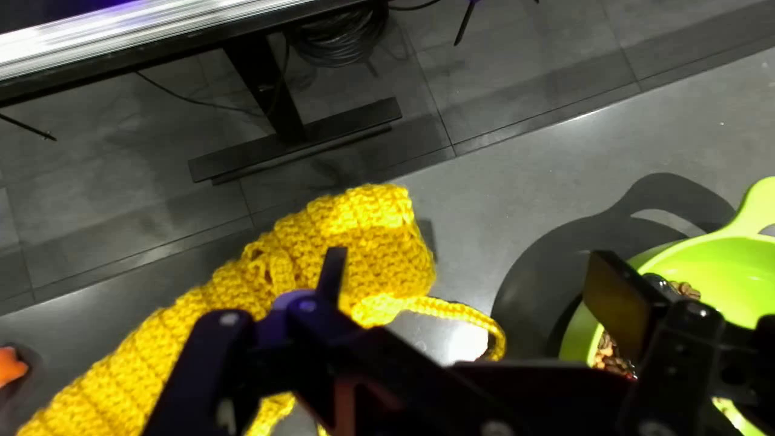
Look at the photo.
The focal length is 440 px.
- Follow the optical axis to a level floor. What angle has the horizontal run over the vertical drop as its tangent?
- approx. 8°
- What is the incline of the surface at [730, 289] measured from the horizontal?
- approx. 44°
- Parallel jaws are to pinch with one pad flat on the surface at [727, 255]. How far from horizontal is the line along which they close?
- approx. 11°
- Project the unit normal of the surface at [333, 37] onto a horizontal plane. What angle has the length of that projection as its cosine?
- approx. 32°
